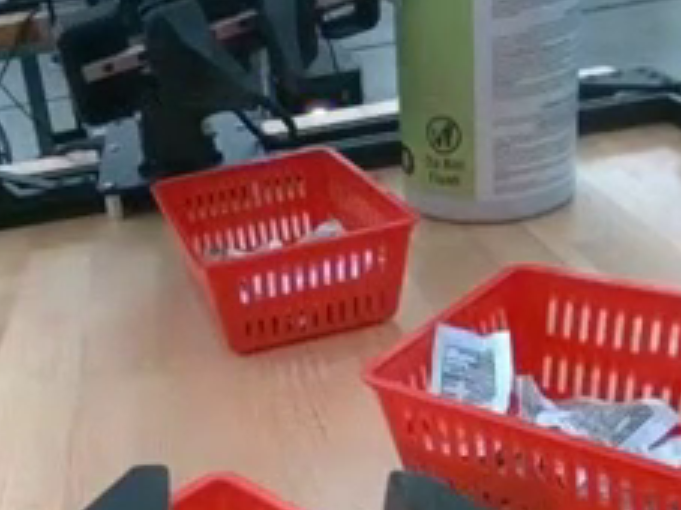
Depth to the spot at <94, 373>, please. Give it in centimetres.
Estimated at 49.1 cm.
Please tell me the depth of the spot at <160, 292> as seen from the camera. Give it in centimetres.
58.4 cm.
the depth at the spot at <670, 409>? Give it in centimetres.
Around 39.5 cm.
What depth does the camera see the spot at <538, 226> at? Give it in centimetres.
61.9 cm, roughly.
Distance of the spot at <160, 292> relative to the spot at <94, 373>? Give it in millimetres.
Roughly 102 mm.
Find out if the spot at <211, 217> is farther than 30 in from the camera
No
